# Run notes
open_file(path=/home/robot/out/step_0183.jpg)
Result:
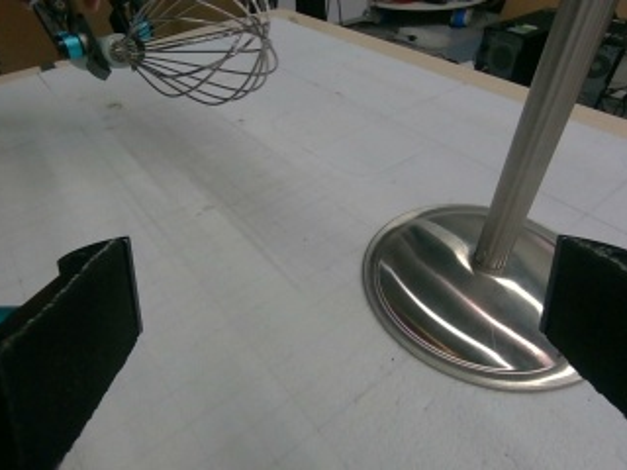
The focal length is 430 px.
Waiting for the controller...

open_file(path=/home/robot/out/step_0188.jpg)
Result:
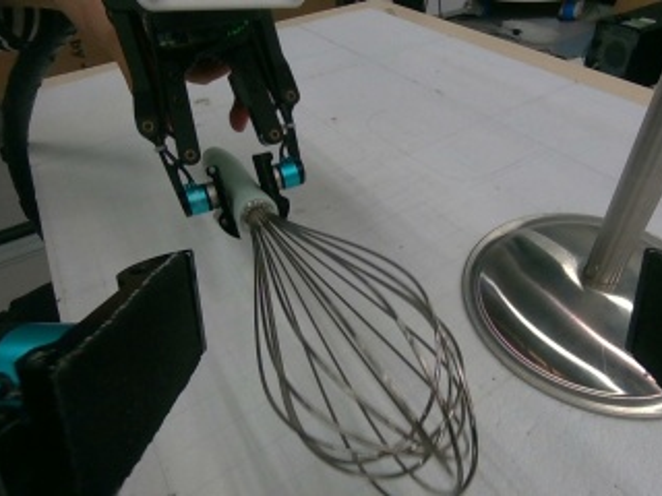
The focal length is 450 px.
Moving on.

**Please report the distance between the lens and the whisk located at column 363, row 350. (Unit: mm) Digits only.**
236

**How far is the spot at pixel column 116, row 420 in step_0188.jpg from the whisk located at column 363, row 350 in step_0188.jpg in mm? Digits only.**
180

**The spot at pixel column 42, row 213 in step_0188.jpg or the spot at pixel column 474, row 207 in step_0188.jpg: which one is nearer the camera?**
spot at pixel column 474, row 207 in step_0188.jpg

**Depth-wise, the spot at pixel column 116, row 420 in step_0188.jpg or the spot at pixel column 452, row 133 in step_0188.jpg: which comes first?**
spot at pixel column 116, row 420 in step_0188.jpg

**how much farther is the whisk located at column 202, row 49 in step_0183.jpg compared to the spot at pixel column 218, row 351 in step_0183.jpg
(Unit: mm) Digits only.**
363

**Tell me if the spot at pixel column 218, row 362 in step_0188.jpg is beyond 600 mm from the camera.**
no

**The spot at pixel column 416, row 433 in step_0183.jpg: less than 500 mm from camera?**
yes

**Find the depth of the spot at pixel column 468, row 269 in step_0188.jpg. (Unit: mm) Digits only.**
268

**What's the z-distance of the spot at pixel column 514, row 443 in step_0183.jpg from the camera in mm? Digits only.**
193

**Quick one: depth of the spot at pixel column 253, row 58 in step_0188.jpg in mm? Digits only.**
231

